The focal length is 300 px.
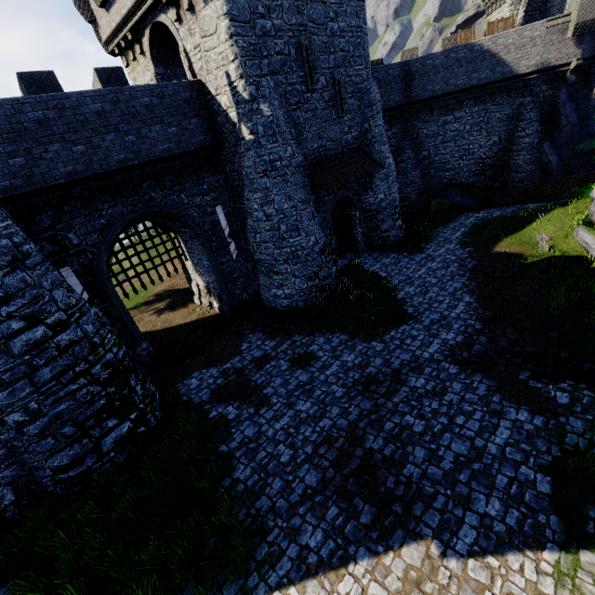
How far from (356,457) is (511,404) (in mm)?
4607

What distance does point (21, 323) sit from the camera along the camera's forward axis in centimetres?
793

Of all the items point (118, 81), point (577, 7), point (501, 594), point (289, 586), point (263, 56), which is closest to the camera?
point (501, 594)

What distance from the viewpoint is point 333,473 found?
313 inches

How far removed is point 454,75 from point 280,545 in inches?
1097

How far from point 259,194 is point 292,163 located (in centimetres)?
206

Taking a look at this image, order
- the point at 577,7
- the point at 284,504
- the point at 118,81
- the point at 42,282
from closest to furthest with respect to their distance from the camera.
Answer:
the point at 284,504
the point at 42,282
the point at 118,81
the point at 577,7

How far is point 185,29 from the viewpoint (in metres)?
12.4

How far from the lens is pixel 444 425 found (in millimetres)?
8242

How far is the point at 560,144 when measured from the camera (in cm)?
2102

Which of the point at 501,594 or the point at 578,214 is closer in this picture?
the point at 501,594

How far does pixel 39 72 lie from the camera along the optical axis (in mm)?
12570

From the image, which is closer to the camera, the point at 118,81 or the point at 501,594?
the point at 501,594

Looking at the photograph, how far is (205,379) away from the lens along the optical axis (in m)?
12.7

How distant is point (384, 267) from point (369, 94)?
33.2 feet

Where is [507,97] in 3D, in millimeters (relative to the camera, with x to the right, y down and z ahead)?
(14865, -14205, 21094)

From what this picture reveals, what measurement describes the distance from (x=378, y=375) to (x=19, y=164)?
550 inches

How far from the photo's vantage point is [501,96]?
21.3m

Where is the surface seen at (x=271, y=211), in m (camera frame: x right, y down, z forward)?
(-1.20, -4.03, 13.93)

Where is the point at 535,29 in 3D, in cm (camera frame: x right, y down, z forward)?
(1512, -1700, 1886)

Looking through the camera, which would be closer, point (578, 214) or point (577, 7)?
point (578, 214)

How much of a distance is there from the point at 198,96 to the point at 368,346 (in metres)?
13.3

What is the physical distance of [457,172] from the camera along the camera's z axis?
79.8 ft
